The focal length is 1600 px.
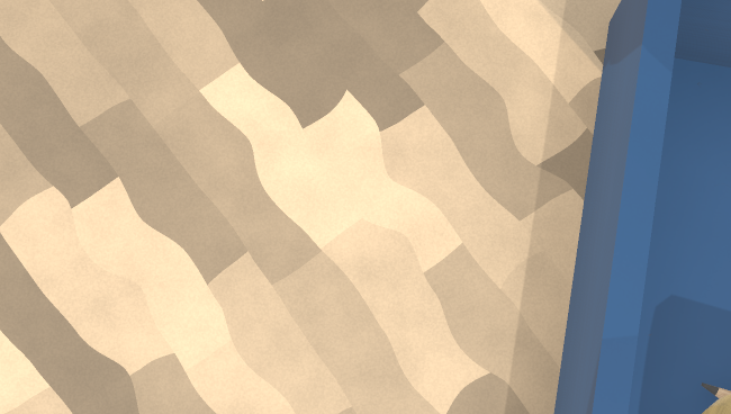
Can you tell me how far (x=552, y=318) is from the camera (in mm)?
532

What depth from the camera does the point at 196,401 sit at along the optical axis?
0.520 meters

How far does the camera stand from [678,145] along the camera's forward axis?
54.5 cm

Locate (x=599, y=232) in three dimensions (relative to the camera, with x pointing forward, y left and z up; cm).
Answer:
(49.4, -7.2, -0.8)

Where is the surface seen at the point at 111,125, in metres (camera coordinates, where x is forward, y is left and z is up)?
(0.541, 0.086, 0.028)

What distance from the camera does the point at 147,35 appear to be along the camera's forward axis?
0.550 metres

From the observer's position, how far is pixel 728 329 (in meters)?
0.530

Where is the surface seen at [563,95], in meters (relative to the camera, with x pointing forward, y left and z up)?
(0.551, -0.068, 0.038)

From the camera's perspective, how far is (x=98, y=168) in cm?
53.7

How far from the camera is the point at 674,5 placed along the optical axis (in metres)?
0.480

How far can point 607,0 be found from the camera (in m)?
0.560

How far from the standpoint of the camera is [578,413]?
473mm
